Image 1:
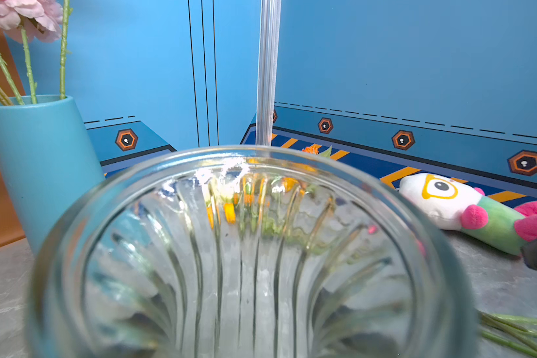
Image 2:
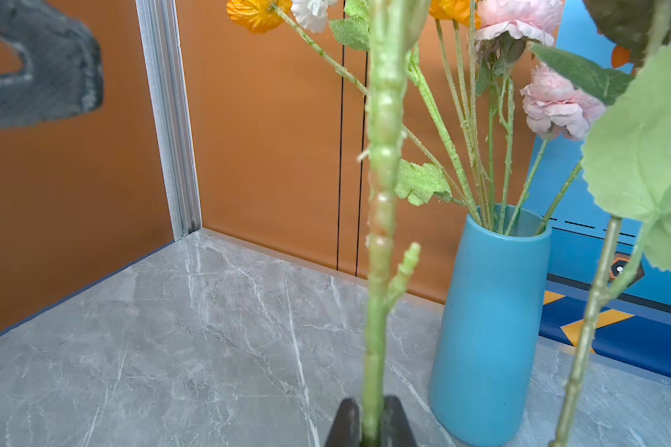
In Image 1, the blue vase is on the left.
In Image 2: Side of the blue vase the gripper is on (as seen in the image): left
